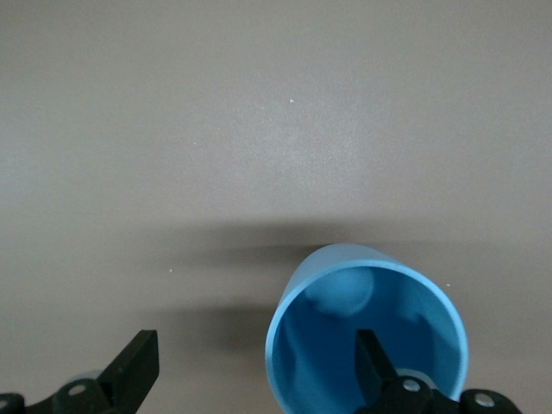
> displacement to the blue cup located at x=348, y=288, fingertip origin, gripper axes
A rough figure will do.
Reaching the blue cup means the fingers travel 60 millimeters to the right, 0 millimeters up and 74 millimeters forward.
